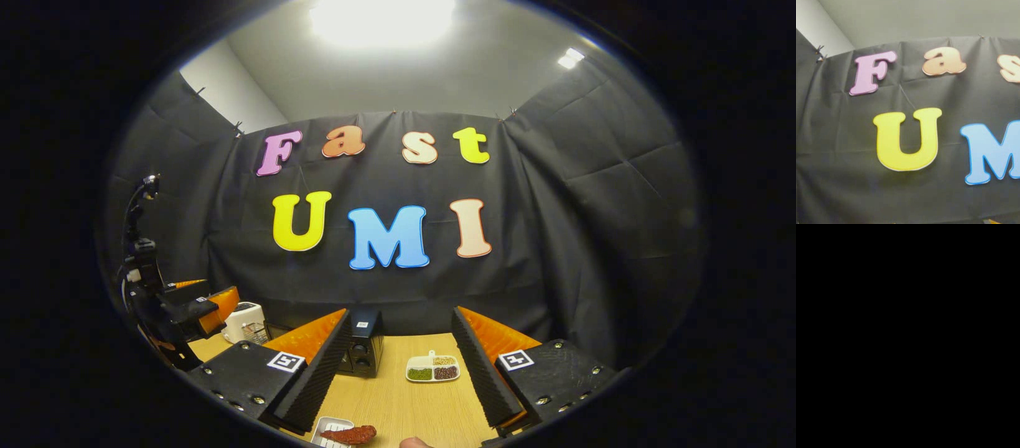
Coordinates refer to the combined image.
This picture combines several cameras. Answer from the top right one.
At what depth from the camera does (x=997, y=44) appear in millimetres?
1142

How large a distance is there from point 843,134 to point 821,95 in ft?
1.286

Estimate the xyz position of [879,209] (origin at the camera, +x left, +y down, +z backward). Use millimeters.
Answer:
(159, 519, -735)

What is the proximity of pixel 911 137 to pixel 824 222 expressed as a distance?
0.739 metres

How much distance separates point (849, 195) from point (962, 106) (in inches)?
31.36

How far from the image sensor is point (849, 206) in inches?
30.08

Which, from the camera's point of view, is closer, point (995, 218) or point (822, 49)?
point (995, 218)

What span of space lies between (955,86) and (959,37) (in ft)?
1.858

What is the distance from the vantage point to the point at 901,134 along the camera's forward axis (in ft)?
2.969

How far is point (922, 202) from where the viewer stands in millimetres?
718

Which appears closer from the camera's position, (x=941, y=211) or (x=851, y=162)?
(x=941, y=211)

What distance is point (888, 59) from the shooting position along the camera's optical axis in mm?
1227

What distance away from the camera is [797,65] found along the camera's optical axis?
1.095 meters

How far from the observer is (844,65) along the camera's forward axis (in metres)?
1.280

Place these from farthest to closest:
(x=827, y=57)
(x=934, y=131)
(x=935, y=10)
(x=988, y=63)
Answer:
(x=935, y=10) > (x=827, y=57) > (x=988, y=63) > (x=934, y=131)

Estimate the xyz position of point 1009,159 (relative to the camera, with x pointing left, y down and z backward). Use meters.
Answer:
(-0.476, 0.242, -0.720)

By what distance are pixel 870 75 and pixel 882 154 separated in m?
0.625

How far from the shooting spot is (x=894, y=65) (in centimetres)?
119.6

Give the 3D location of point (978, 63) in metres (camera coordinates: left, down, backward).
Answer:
(-0.437, -0.377, -1.060)

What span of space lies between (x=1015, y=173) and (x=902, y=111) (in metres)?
0.683

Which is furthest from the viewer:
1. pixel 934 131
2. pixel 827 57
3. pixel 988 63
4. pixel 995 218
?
pixel 827 57

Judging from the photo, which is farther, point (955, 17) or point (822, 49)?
point (955, 17)

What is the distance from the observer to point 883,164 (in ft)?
2.731
